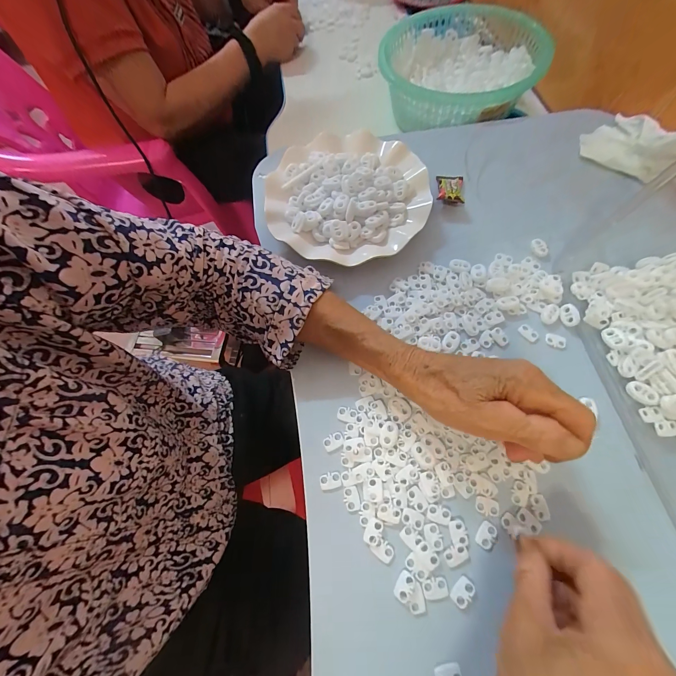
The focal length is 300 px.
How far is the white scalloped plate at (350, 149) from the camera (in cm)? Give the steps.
Edge pixels: (264, 200), (433, 200)
True size ≈ 19.7 cm
Apparent size = 433 - 264 = 169 px
Depth = focal length · true size / apparent size = 300 · 19.7 / 169 = 35.0 cm
